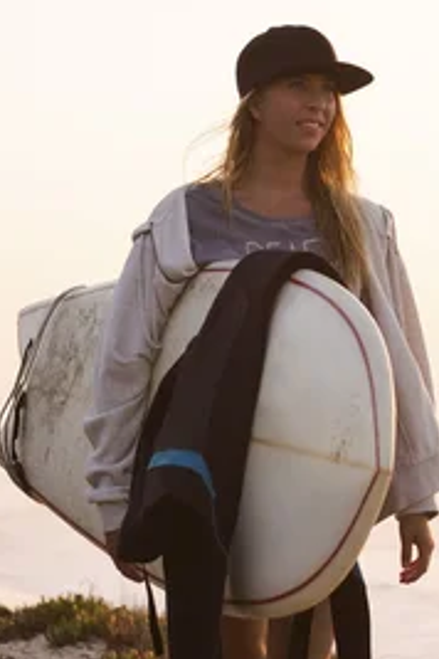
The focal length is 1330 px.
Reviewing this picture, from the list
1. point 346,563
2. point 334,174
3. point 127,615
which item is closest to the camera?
point 346,563

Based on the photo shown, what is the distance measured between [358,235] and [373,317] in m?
0.22

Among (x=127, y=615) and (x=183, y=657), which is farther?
(x=127, y=615)

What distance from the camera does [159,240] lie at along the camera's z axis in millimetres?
3574

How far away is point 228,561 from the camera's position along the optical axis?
126 inches

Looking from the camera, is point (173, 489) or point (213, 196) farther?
point (213, 196)

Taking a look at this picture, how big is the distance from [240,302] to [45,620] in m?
7.32

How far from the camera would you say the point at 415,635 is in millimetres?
26908

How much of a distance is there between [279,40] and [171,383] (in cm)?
94

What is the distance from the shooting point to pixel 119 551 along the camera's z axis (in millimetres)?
3352

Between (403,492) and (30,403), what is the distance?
5.41ft

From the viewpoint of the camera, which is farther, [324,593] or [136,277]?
[136,277]

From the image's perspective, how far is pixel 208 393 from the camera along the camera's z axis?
10.4 ft

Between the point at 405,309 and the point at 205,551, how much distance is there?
0.90 m

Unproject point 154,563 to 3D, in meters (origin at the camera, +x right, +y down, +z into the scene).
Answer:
(-0.17, 0.61, 3.52)

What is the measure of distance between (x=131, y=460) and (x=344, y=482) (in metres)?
0.73

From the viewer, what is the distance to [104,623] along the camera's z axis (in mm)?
9669

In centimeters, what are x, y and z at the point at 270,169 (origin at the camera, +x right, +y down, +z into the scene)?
(14, -43, 358)

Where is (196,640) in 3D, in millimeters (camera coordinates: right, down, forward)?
(-55, 742, 3210)

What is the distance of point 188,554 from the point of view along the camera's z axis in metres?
3.18

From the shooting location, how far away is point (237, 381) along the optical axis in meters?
3.15

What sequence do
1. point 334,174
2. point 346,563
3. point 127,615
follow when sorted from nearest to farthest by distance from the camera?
point 346,563 → point 334,174 → point 127,615

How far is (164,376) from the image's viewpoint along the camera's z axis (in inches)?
137
